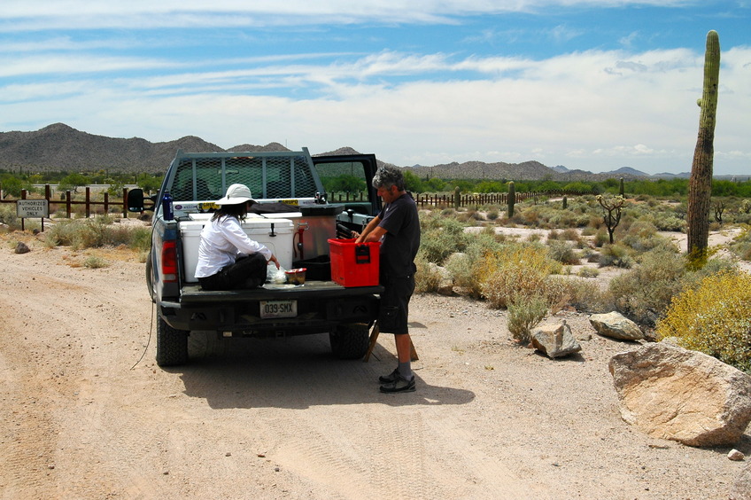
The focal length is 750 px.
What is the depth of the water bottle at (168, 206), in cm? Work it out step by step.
Opposite edges: (166, 192), (168, 220)
Real span ≈ 31.5 cm
Span in pixels = √((168 − 166)² + (220 − 192)²) = 28 px
Distance from the camera = focal length × real span / span in pixels = 750 × 31.5 / 28 = 843.8 cm
